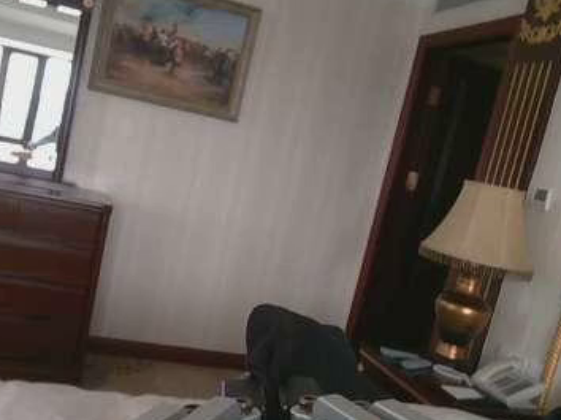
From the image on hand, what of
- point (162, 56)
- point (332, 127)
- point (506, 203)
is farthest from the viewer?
point (332, 127)

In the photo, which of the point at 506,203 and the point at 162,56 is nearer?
the point at 506,203

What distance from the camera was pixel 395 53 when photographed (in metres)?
3.630

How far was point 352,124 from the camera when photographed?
3.603m

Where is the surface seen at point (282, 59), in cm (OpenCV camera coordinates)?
(0.6, -80.4, 341.1)

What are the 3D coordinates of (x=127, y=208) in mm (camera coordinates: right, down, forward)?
(-807, -7, 3240)

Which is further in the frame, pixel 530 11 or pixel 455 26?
pixel 455 26

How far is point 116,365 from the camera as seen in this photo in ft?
10.456

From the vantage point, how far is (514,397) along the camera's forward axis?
210.3cm

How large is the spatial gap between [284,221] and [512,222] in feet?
4.692

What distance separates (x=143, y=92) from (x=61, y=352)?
4.441ft

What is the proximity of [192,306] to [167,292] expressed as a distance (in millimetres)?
169

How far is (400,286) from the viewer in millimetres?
3647

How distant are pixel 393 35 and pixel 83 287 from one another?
7.184 feet

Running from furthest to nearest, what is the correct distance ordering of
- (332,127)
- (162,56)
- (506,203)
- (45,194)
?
(332,127) > (162,56) > (45,194) > (506,203)

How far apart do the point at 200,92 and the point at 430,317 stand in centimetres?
176.6

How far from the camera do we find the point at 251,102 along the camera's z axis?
3.386 meters

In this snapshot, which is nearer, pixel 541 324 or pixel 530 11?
pixel 541 324

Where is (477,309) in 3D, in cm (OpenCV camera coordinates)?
(74.8, 38.4, 242.4)

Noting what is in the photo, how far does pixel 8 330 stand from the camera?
8.754 ft

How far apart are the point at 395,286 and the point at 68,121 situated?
6.584 feet

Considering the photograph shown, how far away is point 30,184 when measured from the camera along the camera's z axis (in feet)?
9.127

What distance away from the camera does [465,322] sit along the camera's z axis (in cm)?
242.0
